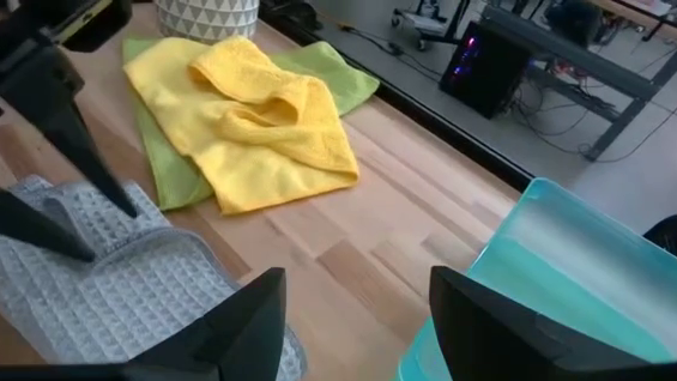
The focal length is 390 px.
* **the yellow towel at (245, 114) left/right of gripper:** left
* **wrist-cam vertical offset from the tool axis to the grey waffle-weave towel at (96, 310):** 7.4 centimetres down
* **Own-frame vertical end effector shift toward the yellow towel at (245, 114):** up
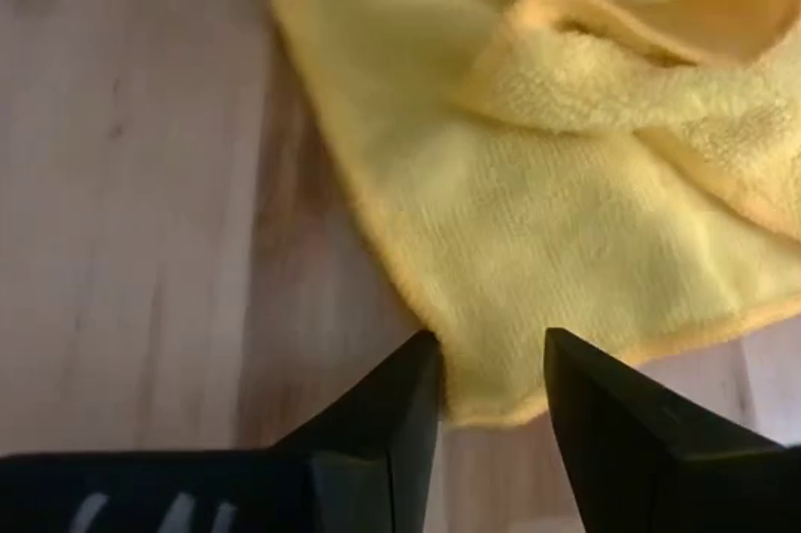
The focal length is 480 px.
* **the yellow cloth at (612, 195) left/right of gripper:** right
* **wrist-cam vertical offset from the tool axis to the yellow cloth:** 2.8 centimetres up
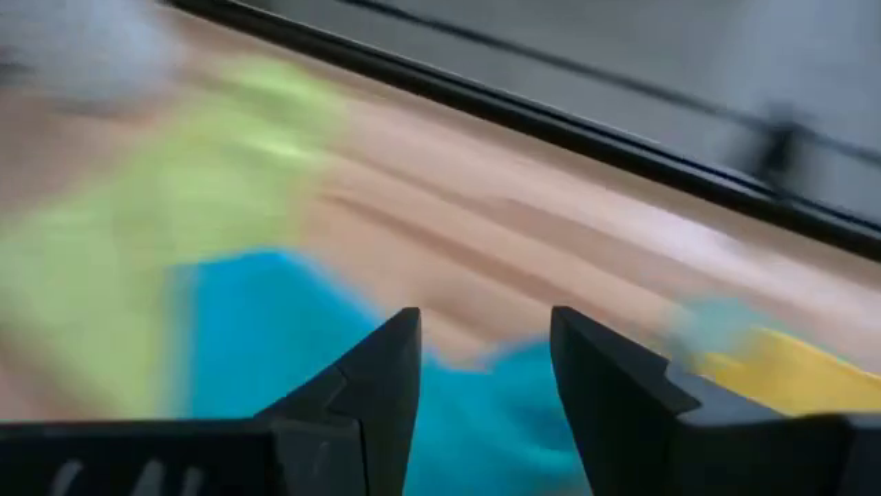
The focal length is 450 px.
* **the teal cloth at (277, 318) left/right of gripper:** left
